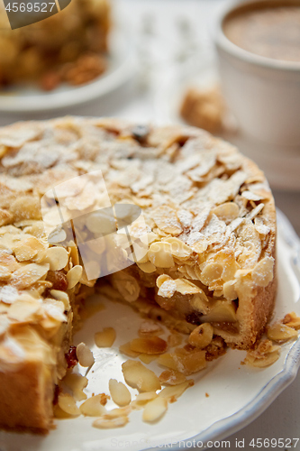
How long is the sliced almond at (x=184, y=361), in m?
0.02
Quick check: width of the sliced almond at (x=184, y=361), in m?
0.01
